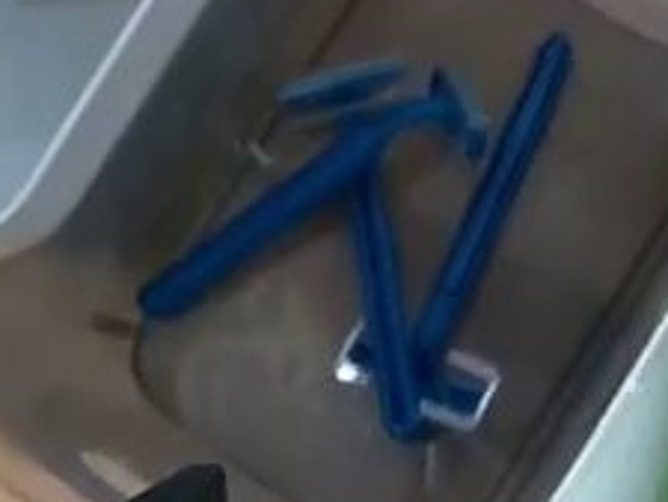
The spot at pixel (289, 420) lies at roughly 286 mm from the camera.
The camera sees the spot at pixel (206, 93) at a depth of 278 mm.
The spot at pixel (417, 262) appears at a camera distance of 286 mm.
